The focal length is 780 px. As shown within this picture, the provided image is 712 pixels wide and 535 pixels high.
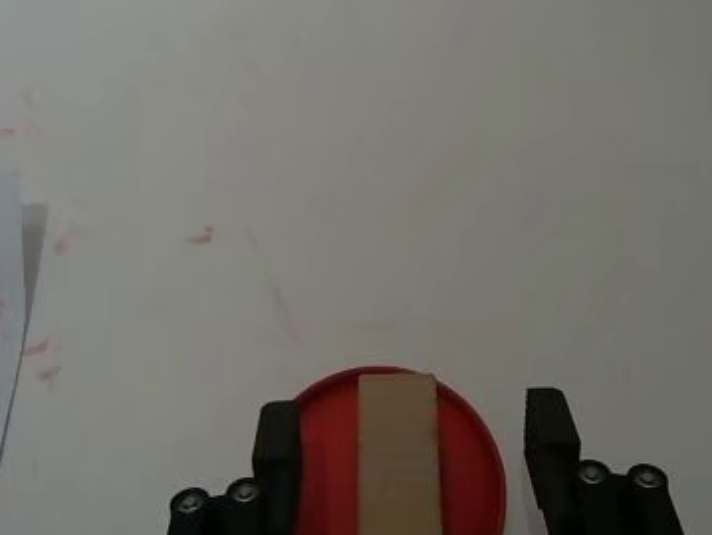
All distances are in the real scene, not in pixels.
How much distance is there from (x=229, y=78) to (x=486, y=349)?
0.136 m

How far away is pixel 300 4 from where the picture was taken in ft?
1.002

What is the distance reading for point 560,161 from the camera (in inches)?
10.84

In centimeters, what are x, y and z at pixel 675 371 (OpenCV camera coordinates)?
(10.1, 3.3, 24.2)

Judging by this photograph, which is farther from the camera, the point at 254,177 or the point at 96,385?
the point at 254,177

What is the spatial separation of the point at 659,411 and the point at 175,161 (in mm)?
177

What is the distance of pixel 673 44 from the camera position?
1.005 ft

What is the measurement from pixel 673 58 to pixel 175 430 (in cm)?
23.4

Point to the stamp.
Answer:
[399,472]

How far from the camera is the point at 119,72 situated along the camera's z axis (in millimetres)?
283

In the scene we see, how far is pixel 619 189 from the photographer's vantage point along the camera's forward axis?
27.1 centimetres

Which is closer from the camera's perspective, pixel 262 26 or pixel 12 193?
pixel 12 193

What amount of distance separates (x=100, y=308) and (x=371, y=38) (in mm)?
144

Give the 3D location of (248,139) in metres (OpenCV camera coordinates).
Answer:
(-0.037, -0.045, 0.273)

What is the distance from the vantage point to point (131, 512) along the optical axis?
21.4 centimetres

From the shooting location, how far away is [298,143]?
0.273m

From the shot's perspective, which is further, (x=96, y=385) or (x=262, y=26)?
(x=262, y=26)

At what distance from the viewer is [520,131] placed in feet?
0.922
